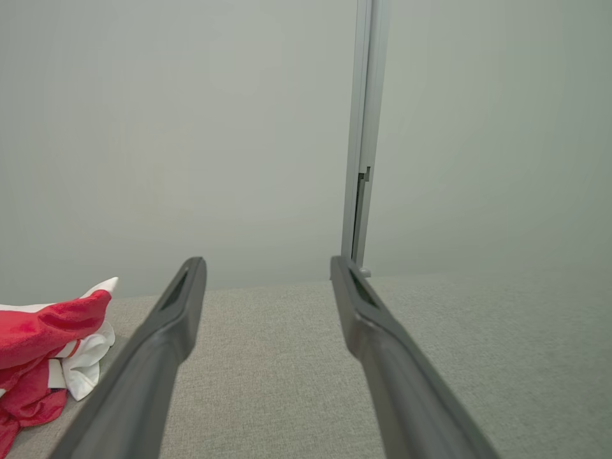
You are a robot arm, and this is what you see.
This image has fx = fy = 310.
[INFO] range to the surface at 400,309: 41.7 centimeters.
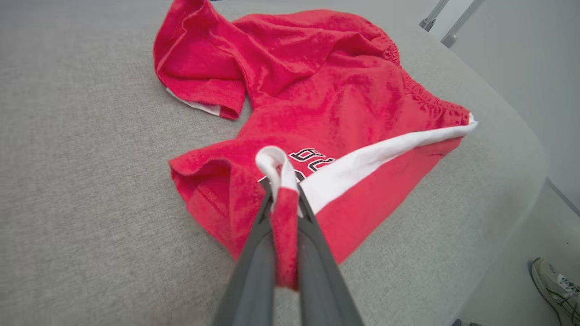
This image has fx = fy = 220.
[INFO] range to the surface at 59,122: 15.3 centimeters.
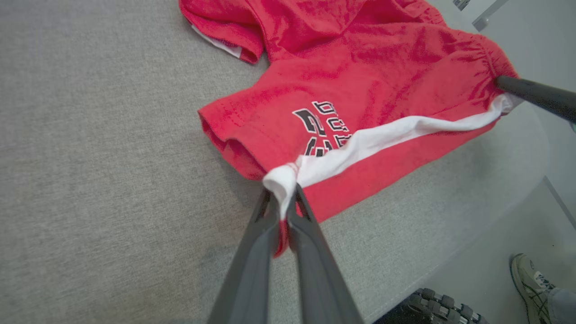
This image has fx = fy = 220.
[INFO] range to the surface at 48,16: 16.0 centimeters.
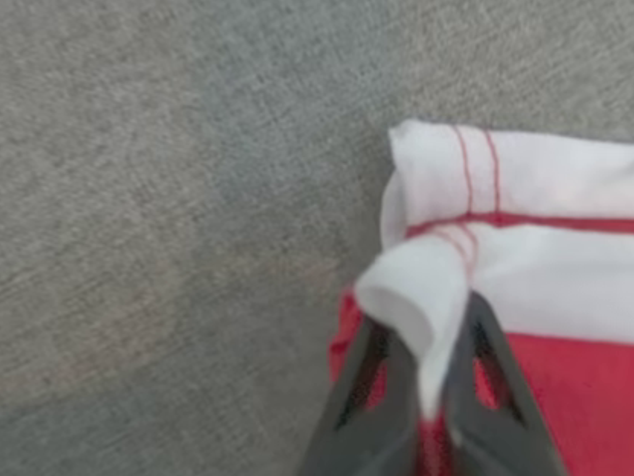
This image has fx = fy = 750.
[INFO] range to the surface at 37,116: 14.3 centimeters.
